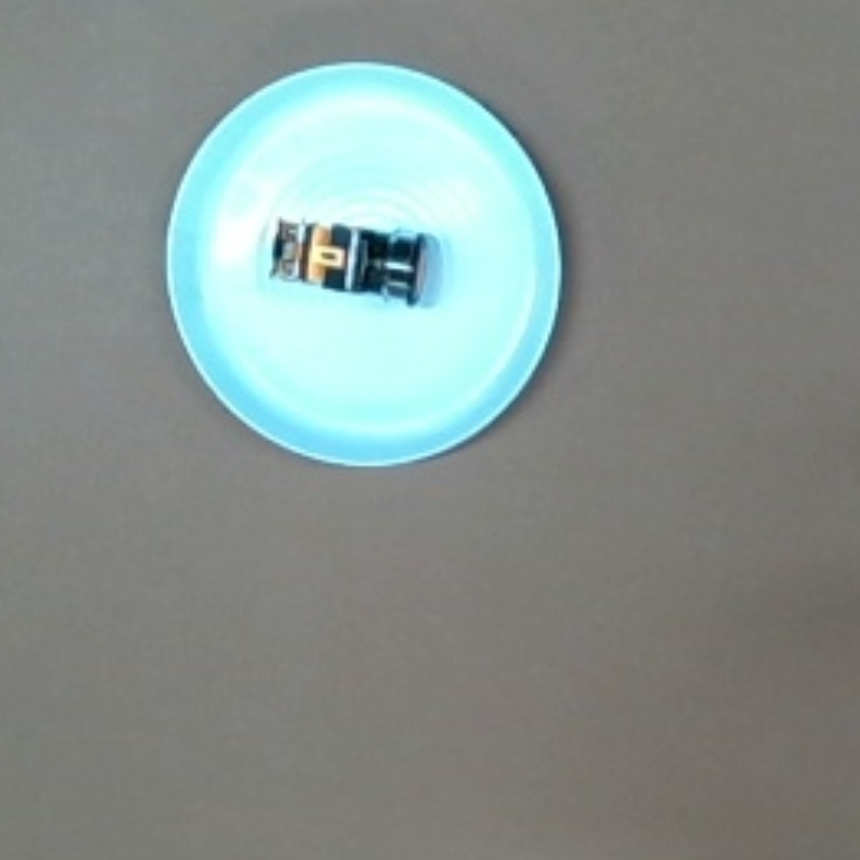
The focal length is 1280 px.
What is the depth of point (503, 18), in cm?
58.8
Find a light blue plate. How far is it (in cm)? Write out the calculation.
Location: (362, 382)
Edge pixels: (364, 64), (364, 464)
Span in pixels = 464 - 64 = 400 px
Physical span ≈ 18.5 cm
Depth = focal length * physical span / span in pixels = 1280 * 18.5 / 400 = 59.2 cm
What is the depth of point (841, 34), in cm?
58.5
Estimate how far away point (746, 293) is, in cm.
60.8
